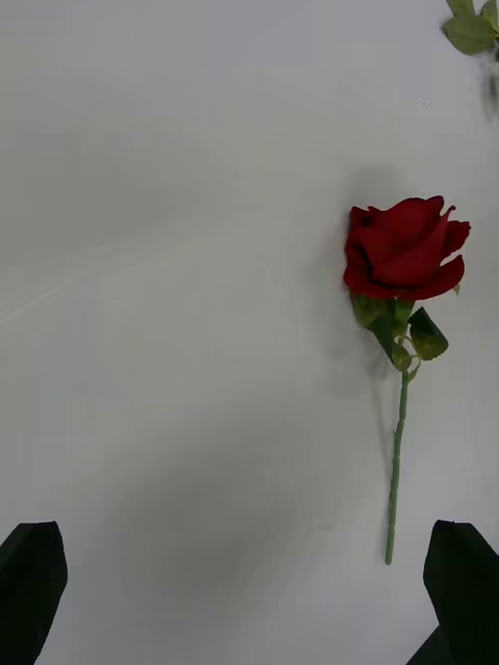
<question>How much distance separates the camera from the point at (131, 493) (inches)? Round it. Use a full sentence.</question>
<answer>From the viewpoint of this photo, the point at (131, 493) is 10in away.</answer>
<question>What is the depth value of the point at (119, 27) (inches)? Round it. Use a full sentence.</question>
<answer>In this image, the depth of the point at (119, 27) is roughly 9in.</answer>
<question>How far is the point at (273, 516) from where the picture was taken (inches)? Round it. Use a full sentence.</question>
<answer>The point at (273, 516) appears at a camera distance of 12in.</answer>
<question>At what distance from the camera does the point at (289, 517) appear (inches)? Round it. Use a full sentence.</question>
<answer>The point at (289, 517) appears at a camera distance of 12in.</answer>
